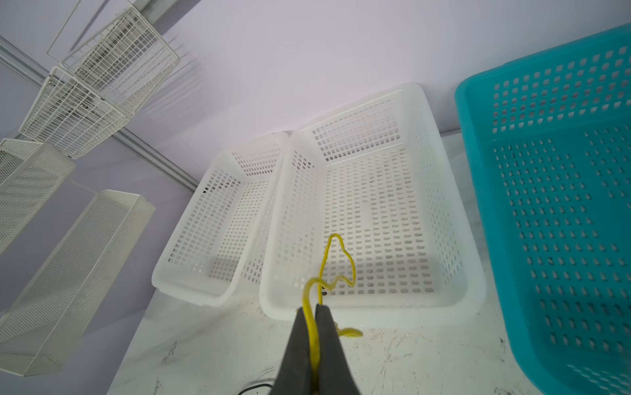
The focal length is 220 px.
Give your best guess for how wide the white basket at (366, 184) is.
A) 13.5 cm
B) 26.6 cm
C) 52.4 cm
B
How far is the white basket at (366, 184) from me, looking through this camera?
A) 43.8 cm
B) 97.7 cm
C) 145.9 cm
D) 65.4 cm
A
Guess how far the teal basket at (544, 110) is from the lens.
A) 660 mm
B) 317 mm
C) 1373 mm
B
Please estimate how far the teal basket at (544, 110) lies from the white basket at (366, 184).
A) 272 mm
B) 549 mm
A
